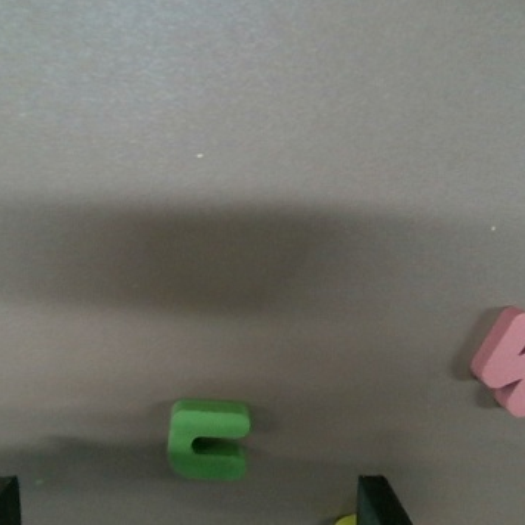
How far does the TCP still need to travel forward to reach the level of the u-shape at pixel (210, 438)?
1.8 cm.
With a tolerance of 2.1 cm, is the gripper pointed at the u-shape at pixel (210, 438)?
Yes.
